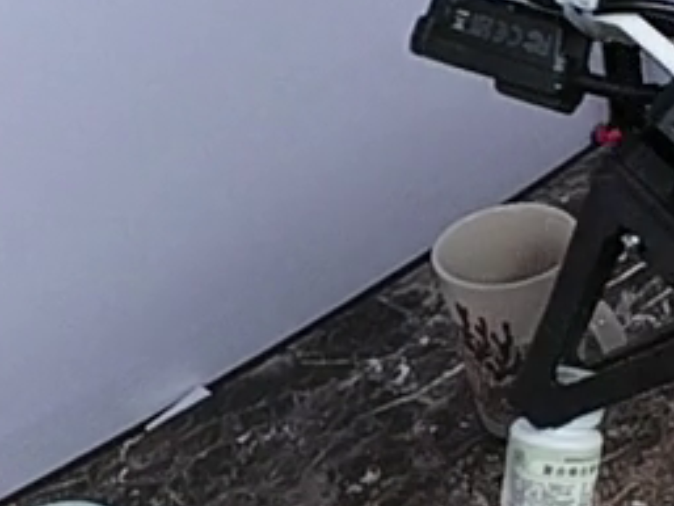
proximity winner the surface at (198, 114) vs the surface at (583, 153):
The surface at (198, 114)
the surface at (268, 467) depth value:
626 millimeters
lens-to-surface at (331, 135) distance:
751 millimeters
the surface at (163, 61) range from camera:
645 millimeters
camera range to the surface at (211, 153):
691 millimeters
